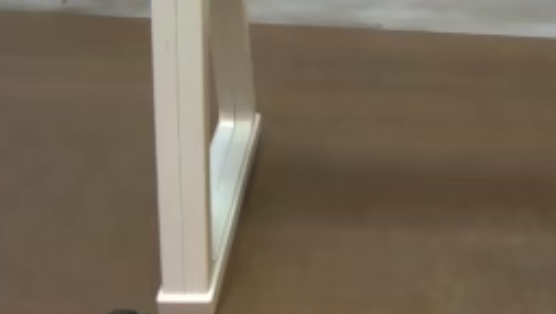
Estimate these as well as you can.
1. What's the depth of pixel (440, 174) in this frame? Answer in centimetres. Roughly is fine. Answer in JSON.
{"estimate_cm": 44}
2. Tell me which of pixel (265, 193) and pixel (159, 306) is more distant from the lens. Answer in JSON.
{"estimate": "pixel (265, 193)"}
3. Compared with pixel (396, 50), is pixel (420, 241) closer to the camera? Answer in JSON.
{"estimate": true}
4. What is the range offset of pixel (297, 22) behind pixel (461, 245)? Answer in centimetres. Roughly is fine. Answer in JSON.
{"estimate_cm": 25}
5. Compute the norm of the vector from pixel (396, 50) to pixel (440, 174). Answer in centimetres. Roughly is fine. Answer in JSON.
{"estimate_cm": 18}
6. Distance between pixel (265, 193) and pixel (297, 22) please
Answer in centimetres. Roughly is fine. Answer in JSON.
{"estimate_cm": 25}
